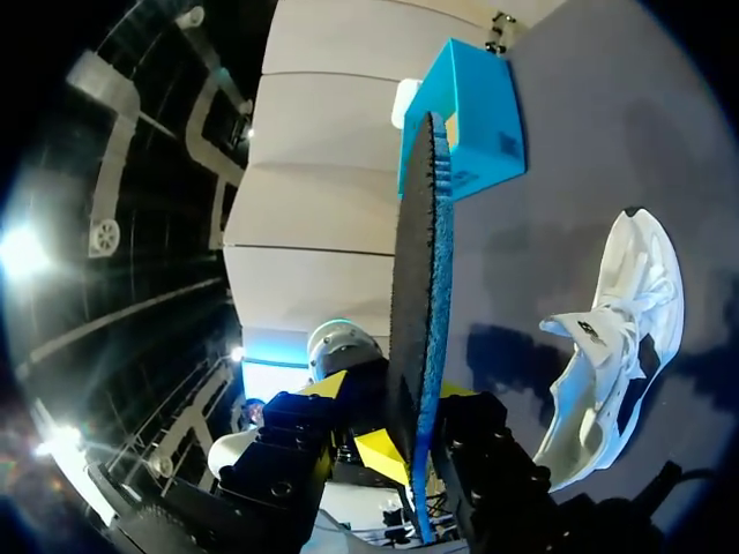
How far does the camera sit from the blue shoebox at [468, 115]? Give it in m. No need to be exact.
0.30
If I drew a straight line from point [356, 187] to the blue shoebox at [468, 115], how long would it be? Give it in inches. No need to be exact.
60
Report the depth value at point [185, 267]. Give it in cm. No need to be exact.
382
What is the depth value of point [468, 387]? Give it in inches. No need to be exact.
19
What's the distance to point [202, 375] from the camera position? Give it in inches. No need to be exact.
173
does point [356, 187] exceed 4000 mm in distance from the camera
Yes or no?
No.
